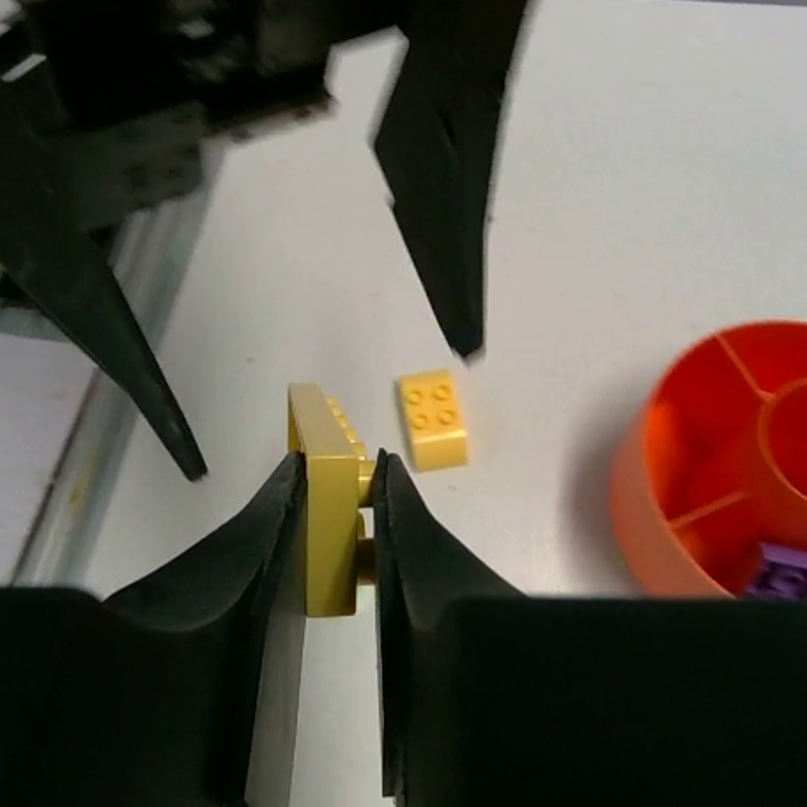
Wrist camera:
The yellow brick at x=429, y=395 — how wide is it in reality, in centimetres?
3.3 centimetres.
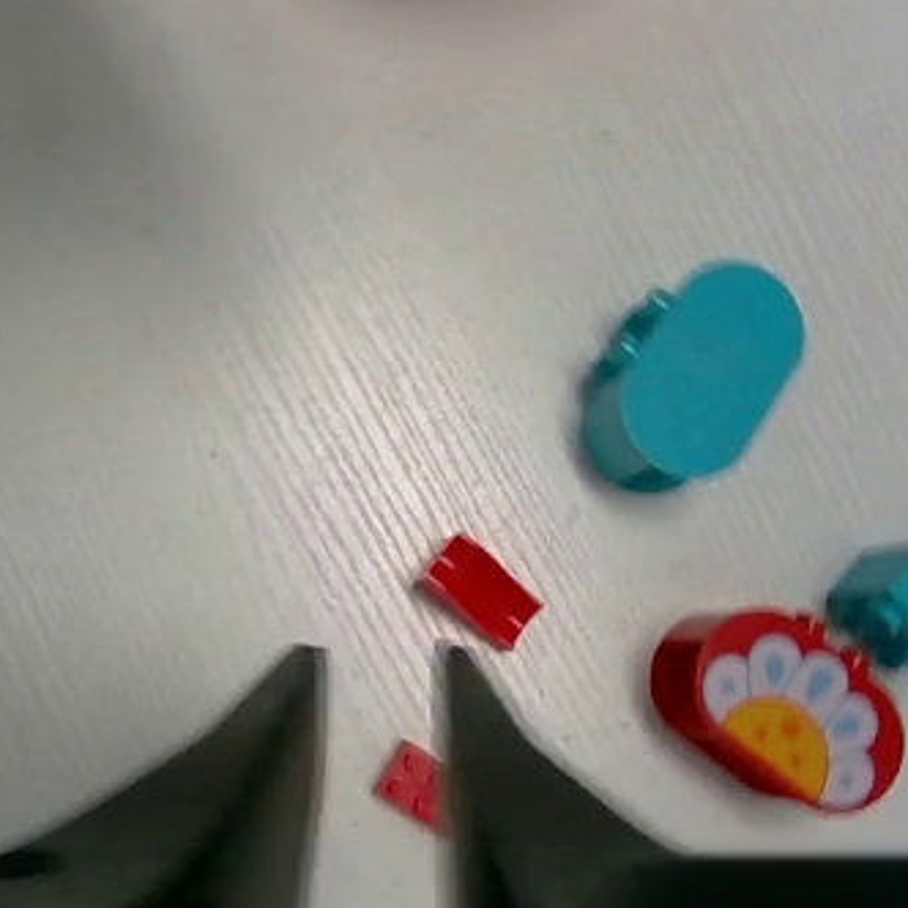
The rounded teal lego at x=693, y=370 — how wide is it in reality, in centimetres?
4.4 centimetres.
